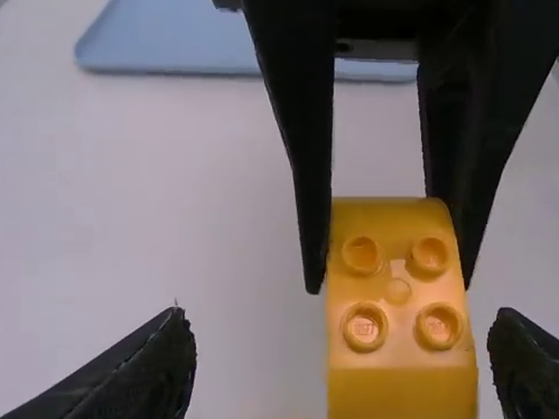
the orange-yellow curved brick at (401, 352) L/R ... right
